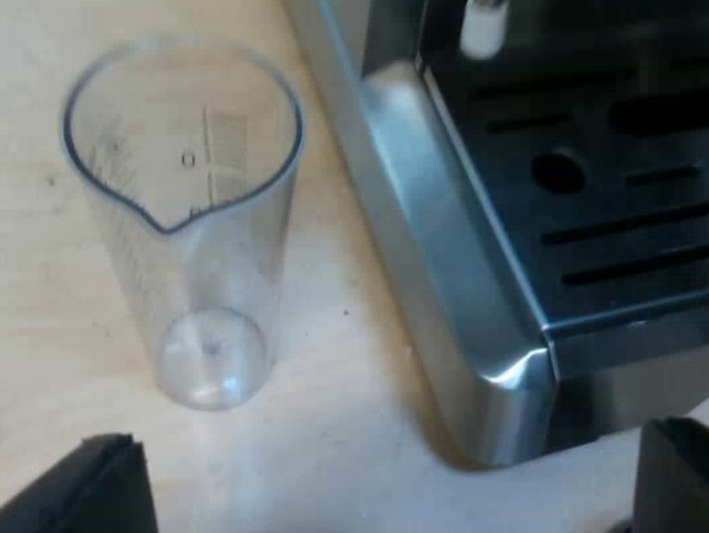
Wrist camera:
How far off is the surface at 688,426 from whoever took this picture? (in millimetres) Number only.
108

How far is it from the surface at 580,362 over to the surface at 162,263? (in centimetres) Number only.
11.8

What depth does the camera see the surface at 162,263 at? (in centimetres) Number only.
18.9

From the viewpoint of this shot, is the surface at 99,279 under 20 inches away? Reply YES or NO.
YES

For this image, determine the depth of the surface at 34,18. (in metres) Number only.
0.353

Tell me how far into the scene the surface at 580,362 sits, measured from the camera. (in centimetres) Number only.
22.7

